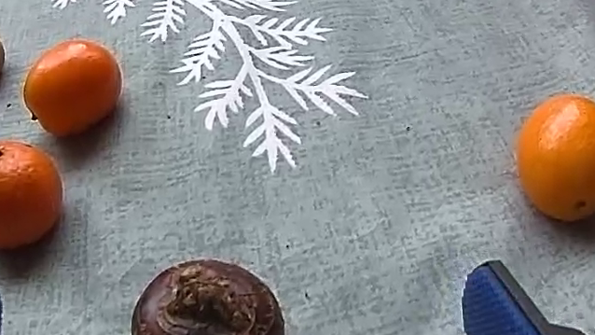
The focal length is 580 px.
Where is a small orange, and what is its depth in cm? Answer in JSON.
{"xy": [73, 85], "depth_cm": 22.0}
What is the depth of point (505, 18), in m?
0.250
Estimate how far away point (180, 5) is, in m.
0.298
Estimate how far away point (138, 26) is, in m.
0.283
